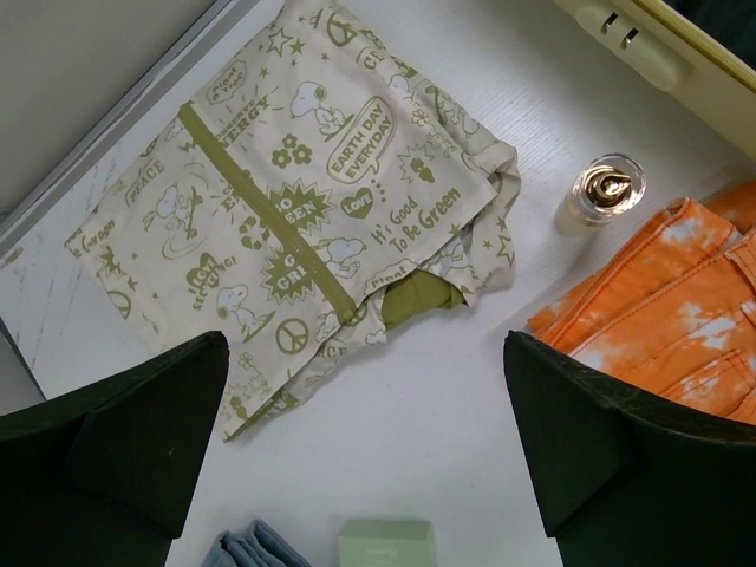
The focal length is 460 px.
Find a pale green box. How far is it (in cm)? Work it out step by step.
Position in the image: (369, 542)
Endpoints: (339, 543), (432, 543)
Size in the image = 432 - 339 = 93 px
Physical size ~ 7.9 cm
Distance from the camera = focal length * physical size / size in the image = 460 * 7.9 / 93 = 39.1 cm
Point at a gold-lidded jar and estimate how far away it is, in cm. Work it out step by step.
Position in the image: (610, 188)
Endpoints: (583, 173), (613, 219)
Size in the image = sqrt((613 - 583)**2 + (219 - 173)**2) = 55 px
Physical size ~ 3.3 cm
Distance from the camera = focal length * physical size / size in the image = 460 * 3.3 / 55 = 27.6 cm
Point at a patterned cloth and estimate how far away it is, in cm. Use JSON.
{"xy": [321, 174], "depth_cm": 39.6}
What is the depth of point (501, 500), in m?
0.388
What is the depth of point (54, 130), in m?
0.497
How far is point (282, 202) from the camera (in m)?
0.405
